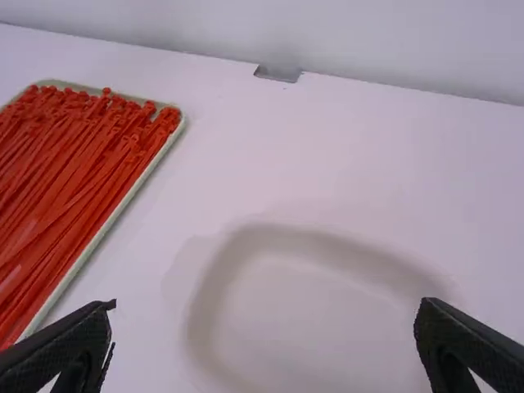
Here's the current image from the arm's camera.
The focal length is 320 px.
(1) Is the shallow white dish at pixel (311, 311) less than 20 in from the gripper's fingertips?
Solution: yes
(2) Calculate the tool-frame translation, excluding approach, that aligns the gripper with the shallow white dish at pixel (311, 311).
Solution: It's 1.5 in right and 4.8 in down.
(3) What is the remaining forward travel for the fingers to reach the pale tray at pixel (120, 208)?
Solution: Something like 8.6 in.
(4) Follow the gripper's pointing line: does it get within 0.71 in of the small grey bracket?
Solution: no
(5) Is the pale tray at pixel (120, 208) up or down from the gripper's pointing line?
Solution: Move down.
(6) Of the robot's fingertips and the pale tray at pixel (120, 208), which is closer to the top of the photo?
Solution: The pale tray at pixel (120, 208) is nearer the top of the photo than the robot's fingertips.
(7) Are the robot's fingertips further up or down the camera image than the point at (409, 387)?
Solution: The robot's fingertips are further up in the camera image.
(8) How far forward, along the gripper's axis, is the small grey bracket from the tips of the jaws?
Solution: I'd say 17.0 in.
